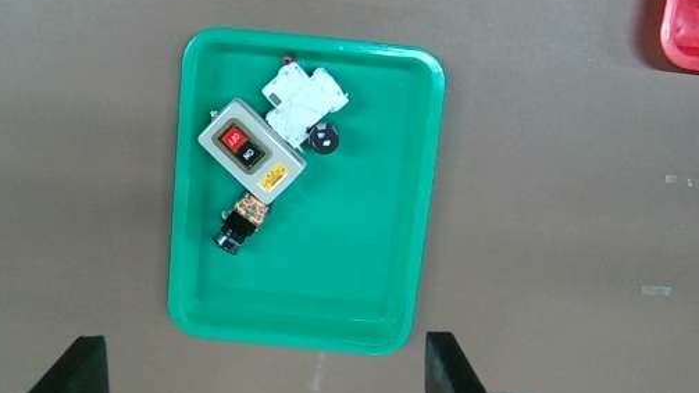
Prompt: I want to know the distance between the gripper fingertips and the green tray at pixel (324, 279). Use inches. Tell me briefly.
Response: 17.5 inches in a straight line.

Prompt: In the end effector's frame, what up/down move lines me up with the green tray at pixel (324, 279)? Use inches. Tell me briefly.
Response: Go 5.1 inches down.

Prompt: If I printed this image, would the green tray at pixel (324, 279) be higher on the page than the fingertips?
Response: Yes.

